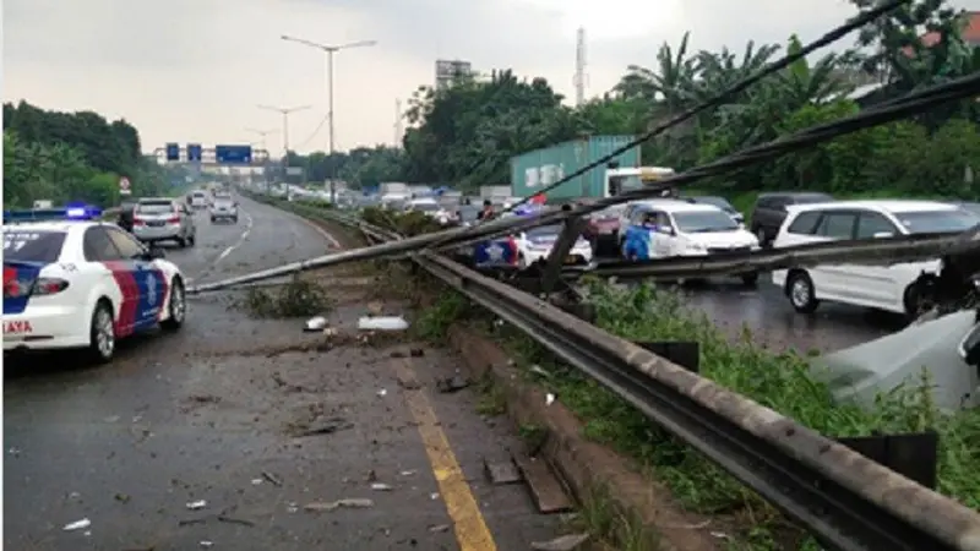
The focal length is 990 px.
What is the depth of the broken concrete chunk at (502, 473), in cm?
570.1
